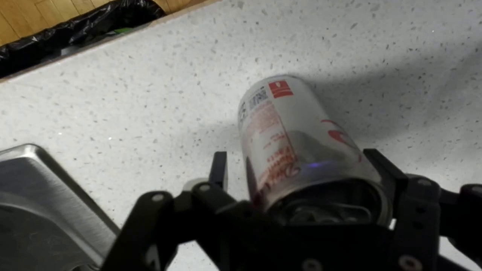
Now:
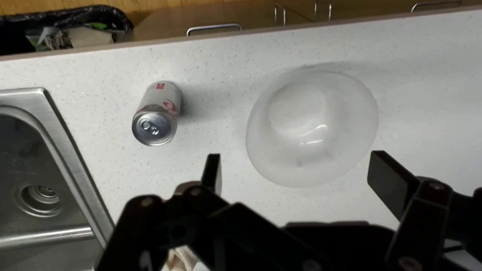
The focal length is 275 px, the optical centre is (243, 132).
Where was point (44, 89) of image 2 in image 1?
[36, 147]
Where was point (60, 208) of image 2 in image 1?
out of view
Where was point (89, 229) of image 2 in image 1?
out of view
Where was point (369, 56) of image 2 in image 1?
out of view
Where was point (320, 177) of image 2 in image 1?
out of view
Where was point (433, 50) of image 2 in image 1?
out of view
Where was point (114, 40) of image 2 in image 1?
hidden
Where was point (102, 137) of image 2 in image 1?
hidden
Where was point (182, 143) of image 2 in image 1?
hidden
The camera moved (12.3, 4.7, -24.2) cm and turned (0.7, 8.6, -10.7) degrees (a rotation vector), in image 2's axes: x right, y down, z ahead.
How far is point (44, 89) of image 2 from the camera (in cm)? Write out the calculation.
Same point in image 1: (36, 147)
Lens distortion: small
Corrected for the turn = (36, 147) rotated by (-0.7, -8.6, 10.7) degrees = (-37, 104)
Disparity in x = -37 - 44 = -81 px
Pixels from centre = -37 - 243 = -280 px
Depth = (focal length * move right - pixels from centre * move ahead) / disparity = (275 * 12.3 - (-280) * (-24.2)) / (-81) = (3382.5 - 6776) / (-81) = -3393.5 / (-81) = 41.9 cm
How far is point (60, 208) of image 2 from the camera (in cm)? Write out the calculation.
Same point in image 1: out of view, so can't triangulate
Depth ~ 71.0 cm
